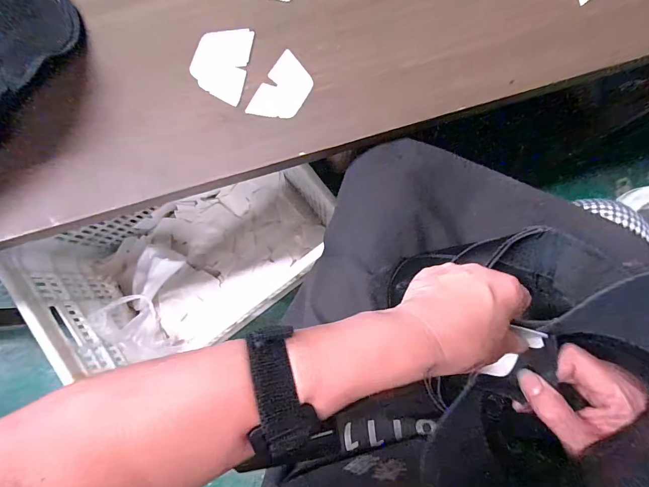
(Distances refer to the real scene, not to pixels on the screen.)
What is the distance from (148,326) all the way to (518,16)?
74.7 cm

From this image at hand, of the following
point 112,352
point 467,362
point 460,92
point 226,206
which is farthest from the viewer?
point 226,206

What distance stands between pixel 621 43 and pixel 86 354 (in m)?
0.872

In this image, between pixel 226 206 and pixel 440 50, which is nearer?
pixel 440 50

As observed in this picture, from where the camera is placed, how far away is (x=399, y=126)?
39.4 cm

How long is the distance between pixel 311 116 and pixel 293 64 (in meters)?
0.065

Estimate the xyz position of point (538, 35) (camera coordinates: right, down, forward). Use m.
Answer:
(0.242, -0.235, 0.398)

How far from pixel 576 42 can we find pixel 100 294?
916mm

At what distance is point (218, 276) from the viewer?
2.555 ft

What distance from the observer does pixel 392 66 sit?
1.314ft

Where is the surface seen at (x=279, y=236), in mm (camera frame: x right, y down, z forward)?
(-101, -15, 791)

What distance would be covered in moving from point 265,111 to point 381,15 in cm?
18.1

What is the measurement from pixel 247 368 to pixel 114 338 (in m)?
0.605

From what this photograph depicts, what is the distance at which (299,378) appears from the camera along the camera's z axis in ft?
0.599

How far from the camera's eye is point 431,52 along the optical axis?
400mm

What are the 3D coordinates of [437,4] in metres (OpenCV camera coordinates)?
(0.134, -0.282, 0.416)

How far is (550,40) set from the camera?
0.398 meters

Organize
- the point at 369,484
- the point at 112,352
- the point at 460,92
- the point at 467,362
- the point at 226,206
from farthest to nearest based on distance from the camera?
1. the point at 226,206
2. the point at 112,352
3. the point at 460,92
4. the point at 369,484
5. the point at 467,362

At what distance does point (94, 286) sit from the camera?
75.1cm

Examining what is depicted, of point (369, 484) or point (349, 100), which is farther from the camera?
point (349, 100)

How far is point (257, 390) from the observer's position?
0.575ft

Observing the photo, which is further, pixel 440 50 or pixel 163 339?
pixel 163 339

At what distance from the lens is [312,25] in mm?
407
